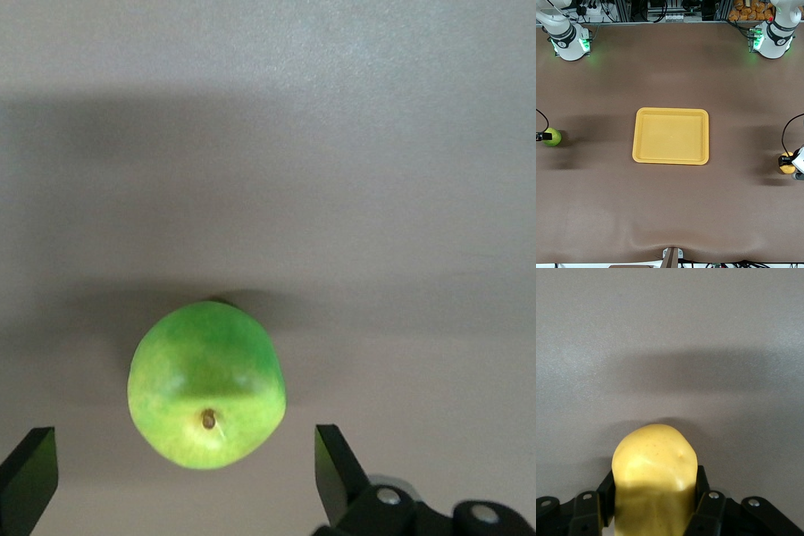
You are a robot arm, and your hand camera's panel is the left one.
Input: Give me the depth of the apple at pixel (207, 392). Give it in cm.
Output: 20.0 cm
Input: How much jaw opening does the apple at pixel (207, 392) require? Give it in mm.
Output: 82 mm
